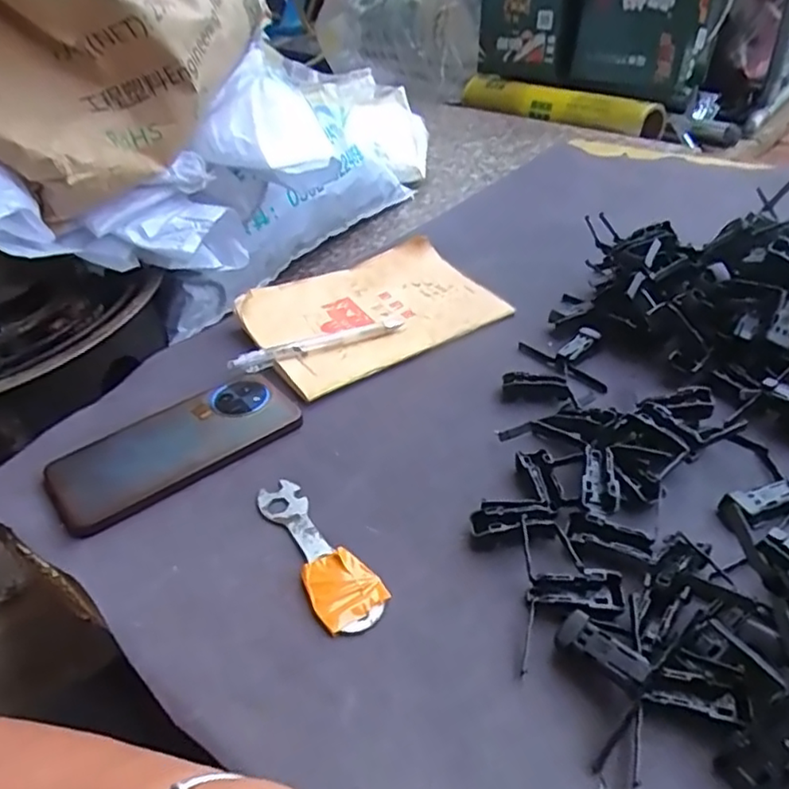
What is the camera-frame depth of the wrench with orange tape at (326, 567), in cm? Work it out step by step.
Opposite edges: (261, 489), (369, 628)
Physical span across the line of sight ≈ 10.4 cm
Apparent span = √((369 − 261)² + (628 − 489)²) = 176 px
Focal length ≈ 640 px
Depth = focal length × physical span ÷ apparent span = 640 × 10.4 ÷ 176 = 37.8 cm
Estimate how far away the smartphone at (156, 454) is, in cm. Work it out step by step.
Opposite edges: (54, 509), (286, 394)
Physical span across the line of sight ≈ 18.4 cm
Apparent span = √((286 − 54)² + (509 − 394)²) = 259 px
Depth = focal length × physical span ÷ apparent span = 640 × 18.4 ÷ 259 = 45.5 cm
